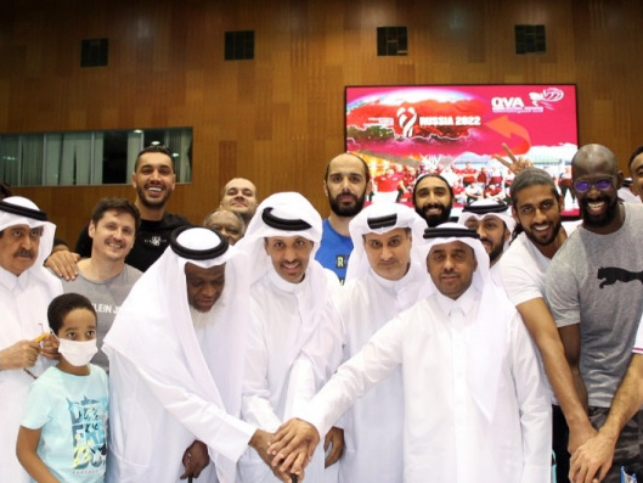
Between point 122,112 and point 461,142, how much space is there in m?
5.77

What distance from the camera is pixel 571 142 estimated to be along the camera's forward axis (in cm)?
1443

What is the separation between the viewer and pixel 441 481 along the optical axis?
3.24m

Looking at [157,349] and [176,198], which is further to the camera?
[176,198]

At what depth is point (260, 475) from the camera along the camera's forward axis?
11.5ft

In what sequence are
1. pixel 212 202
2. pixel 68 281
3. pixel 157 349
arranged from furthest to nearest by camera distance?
pixel 212 202 → pixel 68 281 → pixel 157 349

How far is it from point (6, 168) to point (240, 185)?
433 inches

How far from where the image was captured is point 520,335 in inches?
129

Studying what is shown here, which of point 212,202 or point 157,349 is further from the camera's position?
point 212,202

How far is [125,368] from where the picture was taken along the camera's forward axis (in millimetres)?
3275

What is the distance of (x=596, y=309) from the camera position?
3544 mm

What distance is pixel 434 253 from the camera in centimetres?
328

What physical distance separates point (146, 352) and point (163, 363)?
2.9 inches

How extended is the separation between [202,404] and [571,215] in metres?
11.0

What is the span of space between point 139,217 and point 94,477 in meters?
1.75

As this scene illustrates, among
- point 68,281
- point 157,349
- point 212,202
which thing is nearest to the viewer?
point 157,349

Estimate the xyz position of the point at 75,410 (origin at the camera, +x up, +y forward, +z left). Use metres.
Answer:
(-0.63, 3.19, 0.91)

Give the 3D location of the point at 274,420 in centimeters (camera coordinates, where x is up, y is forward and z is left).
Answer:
(-69, 337, 19)

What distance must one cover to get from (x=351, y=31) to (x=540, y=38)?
3.12 m

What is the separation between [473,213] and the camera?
411 centimetres

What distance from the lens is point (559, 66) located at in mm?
14681

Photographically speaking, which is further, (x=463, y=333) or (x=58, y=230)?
(x=58, y=230)

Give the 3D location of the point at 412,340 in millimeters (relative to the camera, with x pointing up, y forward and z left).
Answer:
(-375, 3327, -343)
